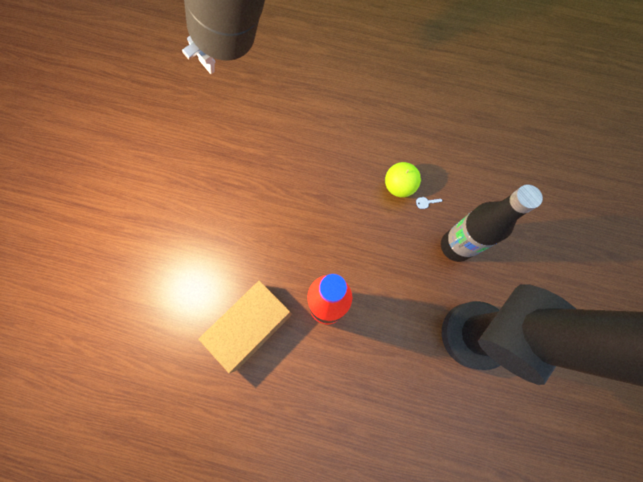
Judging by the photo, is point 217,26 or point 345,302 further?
point 345,302

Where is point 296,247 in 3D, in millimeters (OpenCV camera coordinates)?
(-44, 12, 649)

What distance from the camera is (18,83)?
2.403 ft

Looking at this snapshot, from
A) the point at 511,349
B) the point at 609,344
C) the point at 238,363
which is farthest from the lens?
the point at 238,363

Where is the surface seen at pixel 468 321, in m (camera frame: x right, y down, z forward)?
(0.231, 0.126, 0.568)

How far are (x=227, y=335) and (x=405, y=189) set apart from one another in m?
0.381

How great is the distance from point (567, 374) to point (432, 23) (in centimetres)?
73.5

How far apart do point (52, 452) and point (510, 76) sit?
3.489ft

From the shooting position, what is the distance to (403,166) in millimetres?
633

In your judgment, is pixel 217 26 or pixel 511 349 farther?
pixel 511 349

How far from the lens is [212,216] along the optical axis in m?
0.663

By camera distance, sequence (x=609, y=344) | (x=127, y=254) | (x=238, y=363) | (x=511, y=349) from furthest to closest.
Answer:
(x=127, y=254), (x=238, y=363), (x=511, y=349), (x=609, y=344)

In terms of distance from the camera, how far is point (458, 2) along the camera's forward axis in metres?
0.803

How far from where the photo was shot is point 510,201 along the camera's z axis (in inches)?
17.54

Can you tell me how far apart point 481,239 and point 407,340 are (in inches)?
8.21

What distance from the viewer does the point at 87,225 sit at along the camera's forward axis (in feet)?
2.150

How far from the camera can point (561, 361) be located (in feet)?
1.219

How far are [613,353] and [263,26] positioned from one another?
817mm

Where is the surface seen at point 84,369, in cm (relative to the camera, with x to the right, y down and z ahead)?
(-38.5, 20.9, 59.1)

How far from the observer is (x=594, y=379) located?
1.956 ft

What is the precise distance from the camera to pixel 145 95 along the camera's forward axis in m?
0.729

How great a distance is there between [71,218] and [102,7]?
482mm

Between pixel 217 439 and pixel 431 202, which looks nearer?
pixel 217 439
